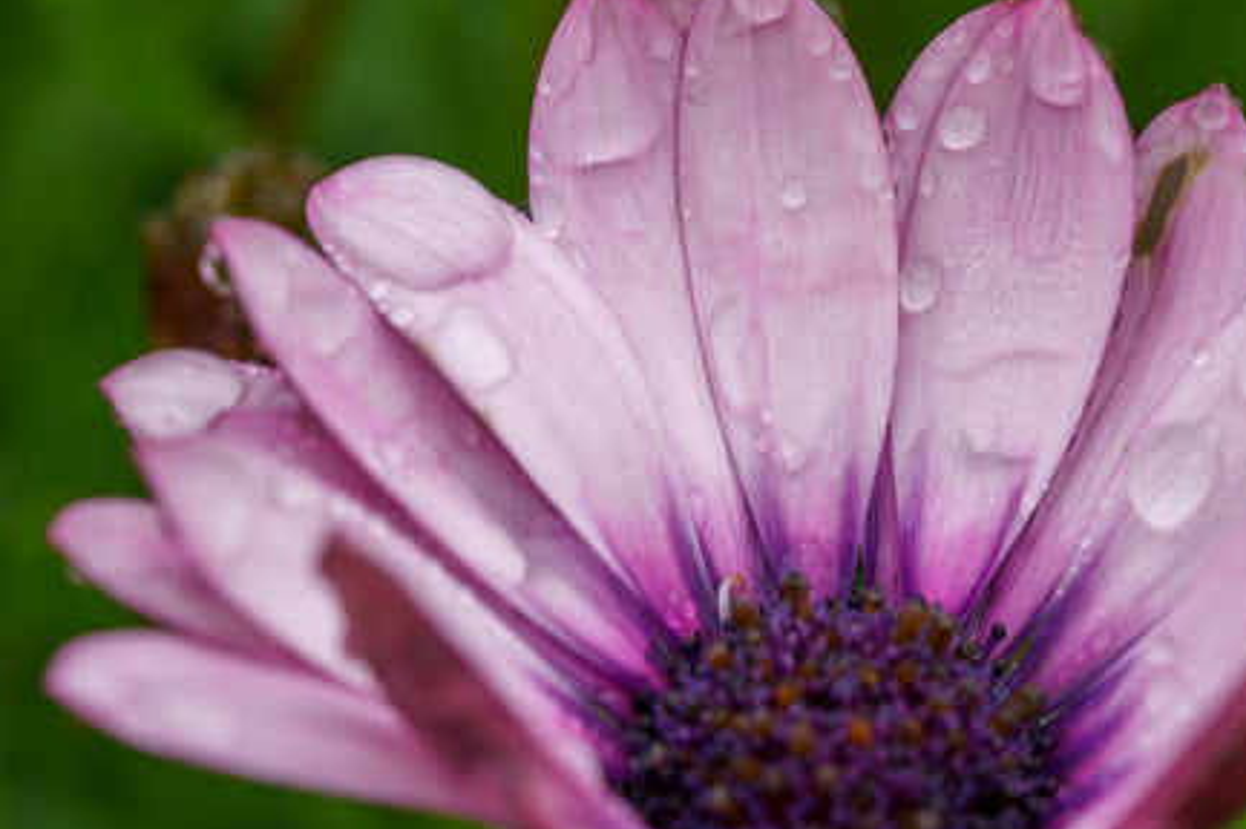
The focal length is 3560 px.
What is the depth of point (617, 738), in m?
0.114
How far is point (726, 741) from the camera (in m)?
0.113
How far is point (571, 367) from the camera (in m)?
0.112
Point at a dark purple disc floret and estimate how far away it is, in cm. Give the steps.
Position in the image: (838, 738)
Edge pixels: (625, 732), (1046, 749)
Size in the image = sqrt((1046 - 625)**2 + (749 - 732)**2) = 421 px
True size ~ 1.3 cm
Depth = focal length * true size / size in the image = 3560 * 1.3 / 421 = 11.0 cm
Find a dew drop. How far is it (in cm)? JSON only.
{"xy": [1172, 479], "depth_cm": 11.3}
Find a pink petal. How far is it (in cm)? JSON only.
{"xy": [787, 260], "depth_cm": 11.6}
